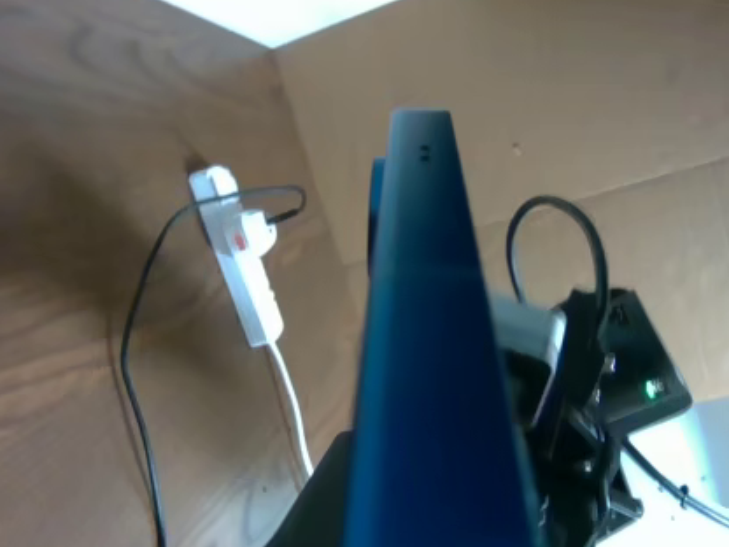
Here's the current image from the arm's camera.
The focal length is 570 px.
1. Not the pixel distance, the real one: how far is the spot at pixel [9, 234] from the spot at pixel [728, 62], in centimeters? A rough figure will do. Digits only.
93
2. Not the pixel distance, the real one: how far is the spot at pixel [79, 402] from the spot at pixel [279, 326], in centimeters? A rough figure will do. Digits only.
29
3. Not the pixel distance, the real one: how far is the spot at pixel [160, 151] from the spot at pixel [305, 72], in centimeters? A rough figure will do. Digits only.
47
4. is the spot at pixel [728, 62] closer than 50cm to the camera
No
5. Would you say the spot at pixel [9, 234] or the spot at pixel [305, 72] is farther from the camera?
spot at pixel [305, 72]
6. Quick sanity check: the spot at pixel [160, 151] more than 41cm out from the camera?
Yes
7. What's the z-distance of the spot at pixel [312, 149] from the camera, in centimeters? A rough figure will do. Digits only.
102
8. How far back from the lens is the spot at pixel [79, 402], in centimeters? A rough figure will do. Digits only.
41
